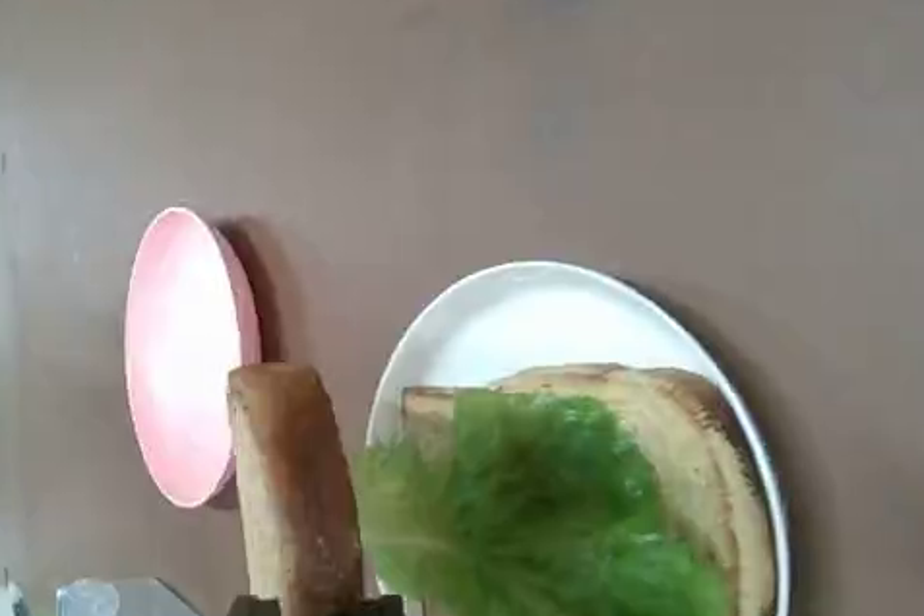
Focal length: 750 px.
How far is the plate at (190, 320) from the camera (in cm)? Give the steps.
Physical size ≈ 19.0 cm
Edge pixels: (191, 212), (191, 506)
Size in the image = 506 − 212 = 294 px
Depth = focal length × physical size ÷ size in the image = 750 × 19.0 ÷ 294 = 48.5 cm
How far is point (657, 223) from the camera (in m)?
0.234
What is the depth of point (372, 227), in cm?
35.7
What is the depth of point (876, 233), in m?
0.185
